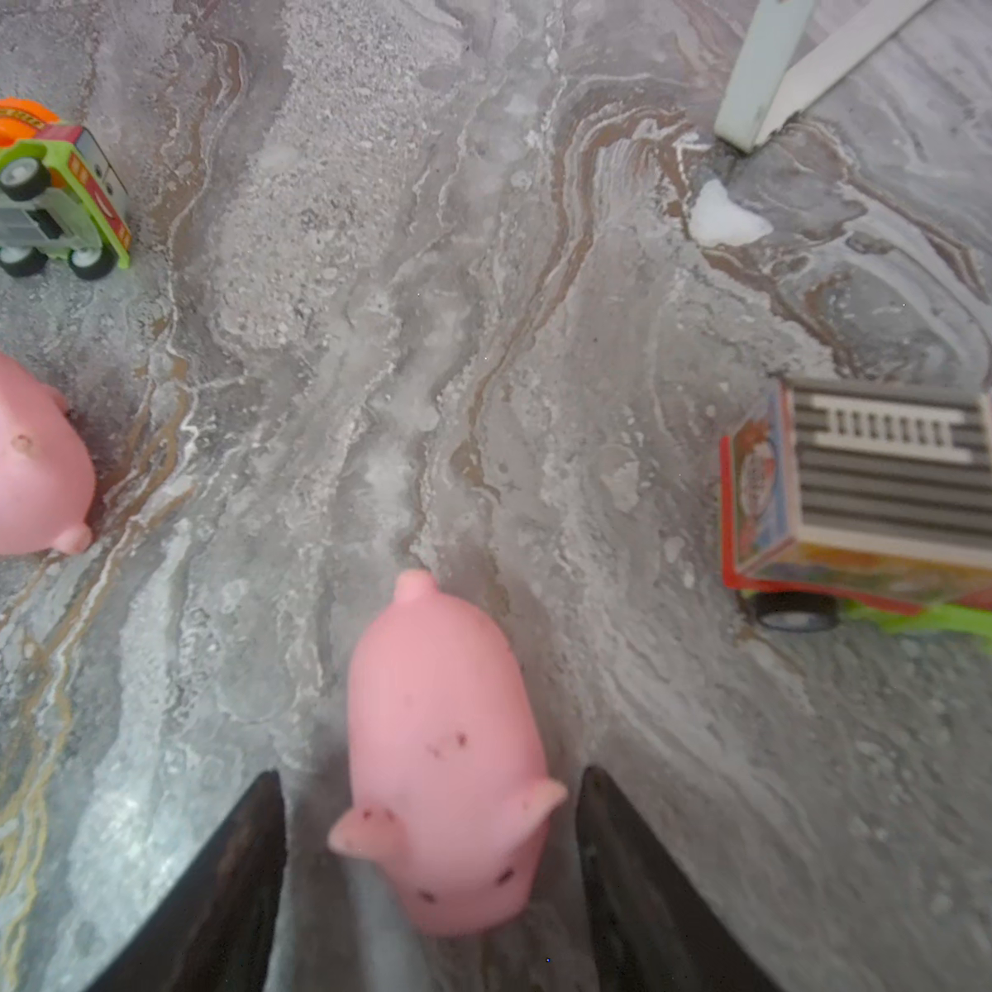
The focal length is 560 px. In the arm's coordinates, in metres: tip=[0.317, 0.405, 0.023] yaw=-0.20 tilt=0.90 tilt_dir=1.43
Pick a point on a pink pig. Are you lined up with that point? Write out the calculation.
Pink pig: at (435, 680)
Spot straight below the gripper: (426, 804)
Offset right in the image ≈ 0.003 m
Offset up in the image ≈ 0.017 m
Image right, in the arm's axes = (cos(yaw), sin(yaw)) = (cos(-0.20), sin(-0.20)) = (0.980, -0.199)
Image up, in the arm's axes = (-sin(yaw), cos(yaw)) = (0.199, 0.980)
Move = offset right × image right + offset up × image up = 0.003 × (0.980, -0.199) + 0.017 × (0.199, 0.980) = (0.006, 0.016) m
Target = tip + move = (0.317, 0.405) + (0.006, 0.016) = (0.323, 0.421) m
Length of the move = √(0.006² + 0.016²) = 0.017 m
Lined up (within 0.02 m)? 0.017 < 0.02, so yes
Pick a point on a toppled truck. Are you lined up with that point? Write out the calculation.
Toppled truck: at (29, 192)
Spot straight below the gripper: (426, 804)
Offset right in the image ≈ -0.094 m
Offset up in the image ≈ 0.121 m
Image right, in the arm's axes = (cos(yaw), sin(yaw)) = (cos(-0.20), sin(-0.20)) = (0.980, -0.199)
Image up, in the arm's axes = (-sin(yaw), cos(yaw)) = (0.199, 0.980)
Move = offset right × image right + offset up × image up = -0.094 × (0.980, -0.199) + 0.121 × (0.199, 0.980) = (-0.068, 0.137) m
Target = tip + move = (0.317, 0.405) + (-0.068, 0.137) = (0.249, 0.542) m
Length of the move = √((-0.068)² + 0.137²) = 0.153 m
Lined up (within 0.02 m)? 0.153 ≥ 0.02, so no
